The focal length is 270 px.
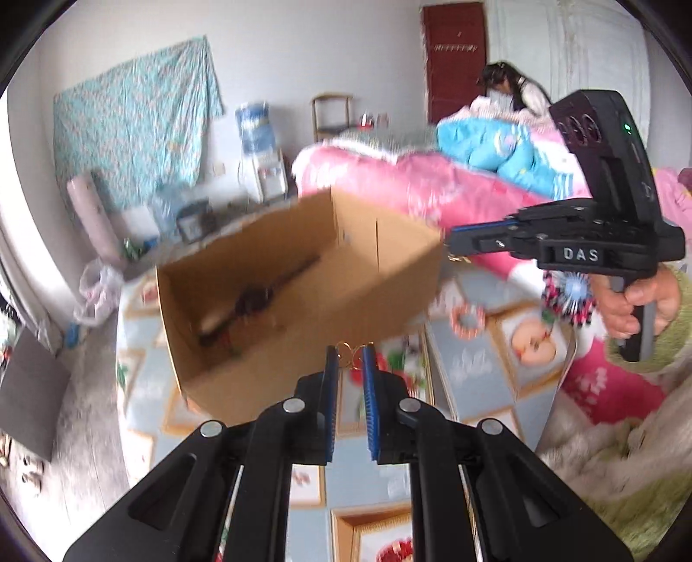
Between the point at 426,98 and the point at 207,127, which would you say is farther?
the point at 426,98

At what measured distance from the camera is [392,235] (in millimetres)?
346

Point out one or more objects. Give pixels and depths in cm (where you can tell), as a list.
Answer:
- open cardboard box (299, 280): 40.3 cm
- small gold wire earring (349, 349)
- fruit-patterned cloth (475, 362): 27.8 cm
- person (510, 87)
- small gold charm (457, 259)
- pink bead bracelet (467, 320)

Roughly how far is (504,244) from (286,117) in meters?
2.202

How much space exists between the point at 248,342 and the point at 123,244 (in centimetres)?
184.5

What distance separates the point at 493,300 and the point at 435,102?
3037mm

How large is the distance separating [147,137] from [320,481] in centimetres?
206.5

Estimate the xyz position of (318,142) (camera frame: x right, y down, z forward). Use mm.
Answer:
(-245, -1274, 2009)

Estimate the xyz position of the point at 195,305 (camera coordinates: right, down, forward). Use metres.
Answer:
(-0.223, 0.021, 0.347)

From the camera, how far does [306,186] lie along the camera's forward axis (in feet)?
2.738

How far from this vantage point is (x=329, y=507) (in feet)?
0.593

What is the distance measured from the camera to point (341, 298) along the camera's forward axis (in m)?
0.369

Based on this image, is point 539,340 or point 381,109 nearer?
point 539,340

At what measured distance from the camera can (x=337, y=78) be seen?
1.754 meters

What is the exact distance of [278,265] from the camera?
0.412m

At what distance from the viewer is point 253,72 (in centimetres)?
137.2

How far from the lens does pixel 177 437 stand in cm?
22.7

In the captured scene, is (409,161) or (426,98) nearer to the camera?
(409,161)
